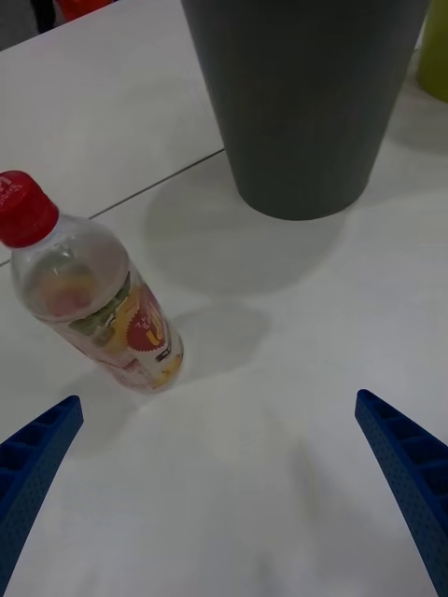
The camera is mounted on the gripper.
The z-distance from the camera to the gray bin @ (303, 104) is 10.8 inches.
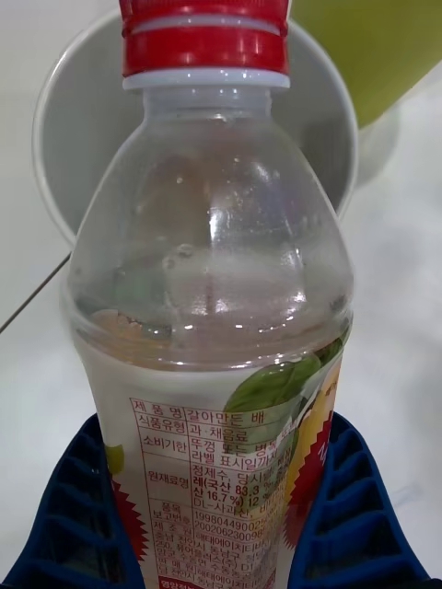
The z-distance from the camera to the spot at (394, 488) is 17.2 inches.
